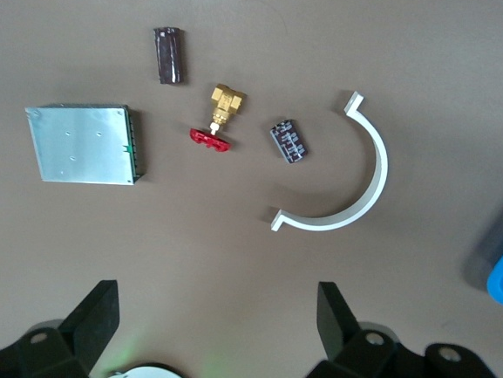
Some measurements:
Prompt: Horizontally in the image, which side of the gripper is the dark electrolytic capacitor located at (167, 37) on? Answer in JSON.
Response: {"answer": "left"}

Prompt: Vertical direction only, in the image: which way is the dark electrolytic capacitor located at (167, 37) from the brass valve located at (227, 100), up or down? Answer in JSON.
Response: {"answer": "up"}

